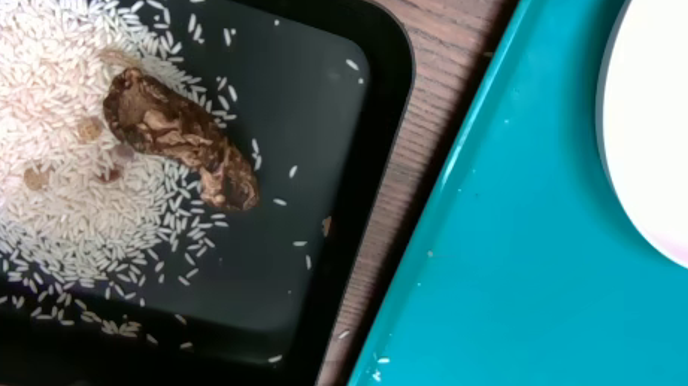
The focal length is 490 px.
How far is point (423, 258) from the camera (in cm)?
24.1
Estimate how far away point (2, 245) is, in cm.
22.0
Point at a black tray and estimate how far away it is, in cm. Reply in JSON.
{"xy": [306, 312], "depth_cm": 24.2}
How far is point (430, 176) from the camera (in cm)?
23.3
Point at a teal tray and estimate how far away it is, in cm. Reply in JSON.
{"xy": [515, 297], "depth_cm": 25.4}
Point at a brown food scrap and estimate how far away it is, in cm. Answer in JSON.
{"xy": [182, 133], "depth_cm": 19.0}
